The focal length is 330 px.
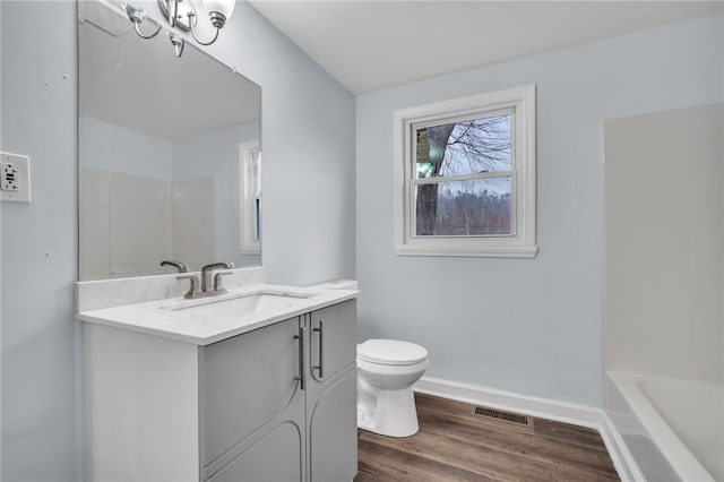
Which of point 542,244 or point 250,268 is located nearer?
point 250,268

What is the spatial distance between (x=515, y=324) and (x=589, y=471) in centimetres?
83

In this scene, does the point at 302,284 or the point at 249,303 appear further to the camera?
the point at 302,284

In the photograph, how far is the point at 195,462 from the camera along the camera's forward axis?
78cm

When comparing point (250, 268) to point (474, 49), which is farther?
point (474, 49)

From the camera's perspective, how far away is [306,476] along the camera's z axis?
3.74 feet

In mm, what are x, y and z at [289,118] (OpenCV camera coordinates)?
(-429, -722, 1946)

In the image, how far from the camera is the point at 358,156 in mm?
2703

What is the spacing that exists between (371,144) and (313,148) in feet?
2.10

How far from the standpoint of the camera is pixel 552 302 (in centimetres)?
210

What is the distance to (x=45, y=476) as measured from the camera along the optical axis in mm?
965

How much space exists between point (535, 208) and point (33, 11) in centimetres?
241

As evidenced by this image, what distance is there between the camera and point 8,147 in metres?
0.90

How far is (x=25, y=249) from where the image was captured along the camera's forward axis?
93 cm

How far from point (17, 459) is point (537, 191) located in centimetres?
258

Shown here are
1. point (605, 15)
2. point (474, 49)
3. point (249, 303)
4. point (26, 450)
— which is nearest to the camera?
point (26, 450)

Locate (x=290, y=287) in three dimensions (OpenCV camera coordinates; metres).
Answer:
(-0.34, 0.22, 1.55)

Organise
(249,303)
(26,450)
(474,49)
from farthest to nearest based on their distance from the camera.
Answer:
(474,49), (249,303), (26,450)

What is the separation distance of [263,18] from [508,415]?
9.03 feet

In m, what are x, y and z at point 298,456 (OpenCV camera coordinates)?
(-0.21, 0.72, 1.10)

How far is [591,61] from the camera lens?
199cm

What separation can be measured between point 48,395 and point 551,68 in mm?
2846

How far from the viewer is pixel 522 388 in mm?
2174
